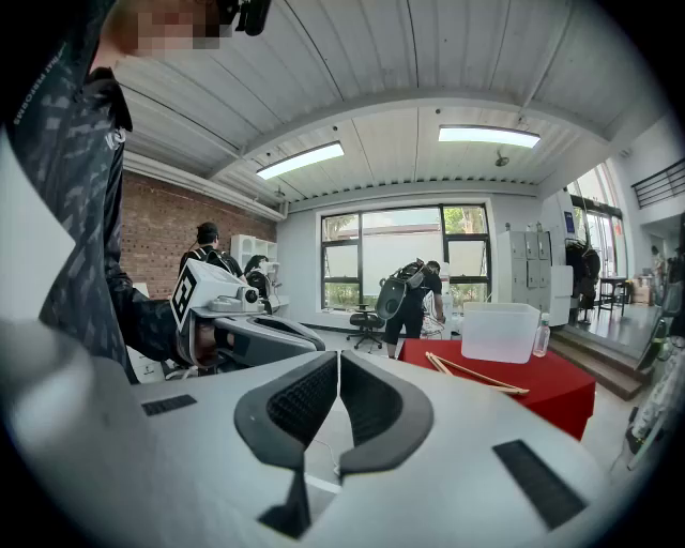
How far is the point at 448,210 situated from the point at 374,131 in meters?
2.27

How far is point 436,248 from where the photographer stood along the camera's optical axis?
9.848 feet

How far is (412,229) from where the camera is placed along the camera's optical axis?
3164 millimetres

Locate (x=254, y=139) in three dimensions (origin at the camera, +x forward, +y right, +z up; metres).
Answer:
(1.586, -1.125, 1.696)

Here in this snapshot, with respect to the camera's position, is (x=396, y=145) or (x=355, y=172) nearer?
(x=396, y=145)

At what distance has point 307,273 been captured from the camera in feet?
11.81

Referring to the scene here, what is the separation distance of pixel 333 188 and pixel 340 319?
2704 millimetres

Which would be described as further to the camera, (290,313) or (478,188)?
(290,313)

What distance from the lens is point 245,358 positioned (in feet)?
0.38

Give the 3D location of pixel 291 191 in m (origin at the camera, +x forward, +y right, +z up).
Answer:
(3.095, -1.048, 1.682)

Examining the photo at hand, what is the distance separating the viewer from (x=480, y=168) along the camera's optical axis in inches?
77.29

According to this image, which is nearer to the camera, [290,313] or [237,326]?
[237,326]

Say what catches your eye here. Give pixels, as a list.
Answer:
- distant hangers [472, 371]

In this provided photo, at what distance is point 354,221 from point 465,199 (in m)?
2.35

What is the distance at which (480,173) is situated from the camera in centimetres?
209.9

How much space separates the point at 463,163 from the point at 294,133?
8.314 ft

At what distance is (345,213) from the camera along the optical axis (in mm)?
3608

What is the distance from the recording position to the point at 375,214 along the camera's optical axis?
11.219 feet
